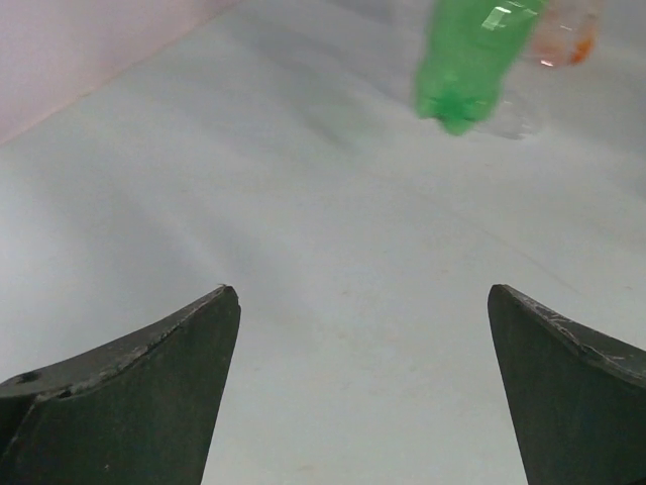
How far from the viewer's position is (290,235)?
16.17 inches

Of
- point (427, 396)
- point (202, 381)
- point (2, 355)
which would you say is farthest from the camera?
point (2, 355)

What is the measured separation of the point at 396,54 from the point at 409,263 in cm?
30.0

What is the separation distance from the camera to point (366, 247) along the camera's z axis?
0.388 metres

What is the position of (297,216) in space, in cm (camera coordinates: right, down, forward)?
(-2.3, -2.5, 42.2)

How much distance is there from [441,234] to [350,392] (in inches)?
6.17

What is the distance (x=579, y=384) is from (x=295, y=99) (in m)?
0.487

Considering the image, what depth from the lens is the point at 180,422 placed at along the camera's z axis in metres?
0.109

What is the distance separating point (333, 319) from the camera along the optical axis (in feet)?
1.168

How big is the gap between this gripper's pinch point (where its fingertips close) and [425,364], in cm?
19.9

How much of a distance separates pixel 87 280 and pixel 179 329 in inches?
14.55

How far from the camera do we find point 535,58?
0.475m

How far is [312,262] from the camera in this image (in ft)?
1.282

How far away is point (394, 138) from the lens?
1.491 ft

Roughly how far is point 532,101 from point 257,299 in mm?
352

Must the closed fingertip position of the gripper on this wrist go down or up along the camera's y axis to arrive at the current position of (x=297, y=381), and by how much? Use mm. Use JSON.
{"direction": "down", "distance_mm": 88}

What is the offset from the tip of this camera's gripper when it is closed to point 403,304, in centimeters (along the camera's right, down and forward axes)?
(5.4, 3.3, 20.2)

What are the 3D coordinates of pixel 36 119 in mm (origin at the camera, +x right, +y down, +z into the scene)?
(-365, -157, 592)

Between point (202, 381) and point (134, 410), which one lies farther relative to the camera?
point (202, 381)

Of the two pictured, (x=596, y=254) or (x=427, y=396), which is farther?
(x=596, y=254)

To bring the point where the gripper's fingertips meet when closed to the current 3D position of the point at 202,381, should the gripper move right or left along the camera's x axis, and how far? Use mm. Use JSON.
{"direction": "left", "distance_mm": 45}

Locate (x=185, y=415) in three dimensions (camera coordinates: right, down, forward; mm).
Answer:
(-34, 43, 112)

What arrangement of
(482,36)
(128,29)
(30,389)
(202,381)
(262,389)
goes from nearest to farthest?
(30,389), (202,381), (482,36), (262,389), (128,29)

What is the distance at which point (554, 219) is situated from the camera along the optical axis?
0.365 meters

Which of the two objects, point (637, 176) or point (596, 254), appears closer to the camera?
point (596, 254)

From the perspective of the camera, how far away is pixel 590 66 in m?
0.459

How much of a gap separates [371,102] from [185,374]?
17.11 inches
